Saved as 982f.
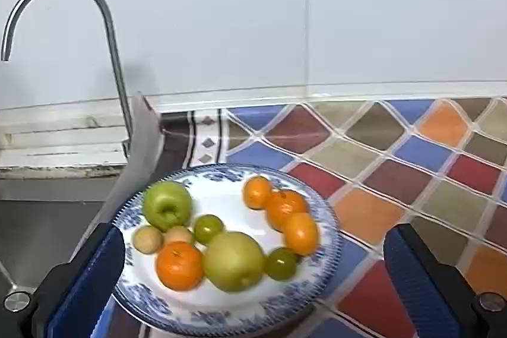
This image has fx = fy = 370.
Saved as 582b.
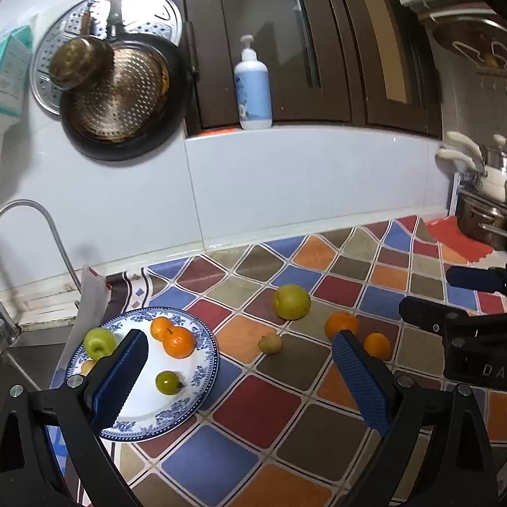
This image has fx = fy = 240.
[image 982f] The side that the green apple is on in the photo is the left.
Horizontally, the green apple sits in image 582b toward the left.
